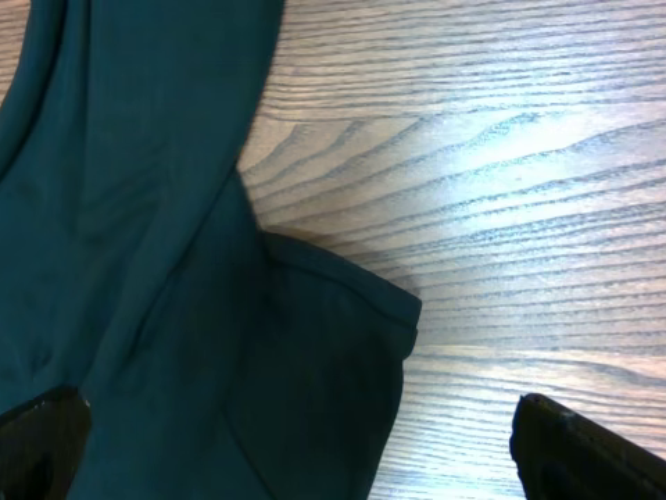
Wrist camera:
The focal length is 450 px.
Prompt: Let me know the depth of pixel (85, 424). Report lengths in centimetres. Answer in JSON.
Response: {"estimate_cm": 9.3}

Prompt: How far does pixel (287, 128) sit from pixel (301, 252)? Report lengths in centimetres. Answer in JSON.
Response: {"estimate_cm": 6.7}

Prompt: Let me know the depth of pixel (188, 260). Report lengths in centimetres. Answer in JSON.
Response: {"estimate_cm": 23.4}

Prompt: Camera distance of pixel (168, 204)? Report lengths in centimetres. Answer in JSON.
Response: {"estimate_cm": 22.9}

